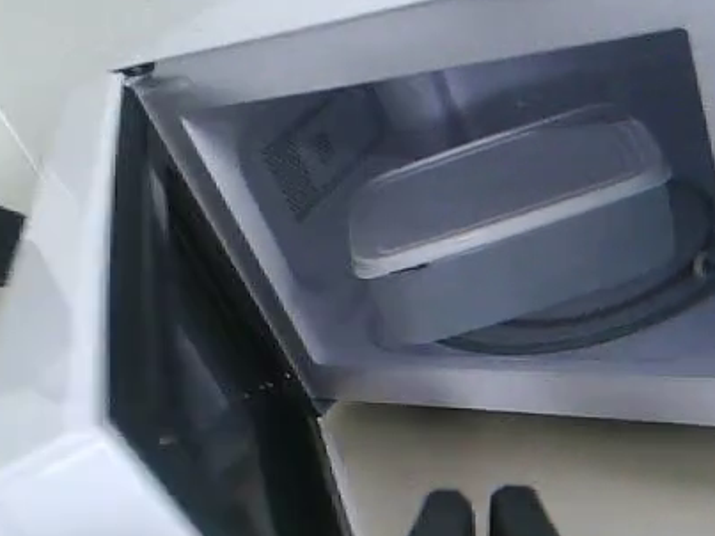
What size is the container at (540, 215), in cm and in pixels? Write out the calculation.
Physical span ≈ 17.4 cm
Edges: (356, 272), (670, 175)
Span in pixels = √((670 − 356)² + (272 − 175)²) = 329 px
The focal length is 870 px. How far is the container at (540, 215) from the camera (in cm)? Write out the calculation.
Depth = focal length × physical span ÷ span in pixels = 870 × 17.4 ÷ 329 = 46.0 cm
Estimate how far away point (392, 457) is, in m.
0.538
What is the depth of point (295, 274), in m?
0.538
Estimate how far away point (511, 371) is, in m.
0.476
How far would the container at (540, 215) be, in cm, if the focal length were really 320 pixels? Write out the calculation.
Depth = focal length × physical span ÷ span in pixels = 320 × 17.4 ÷ 329 = 16.9 cm
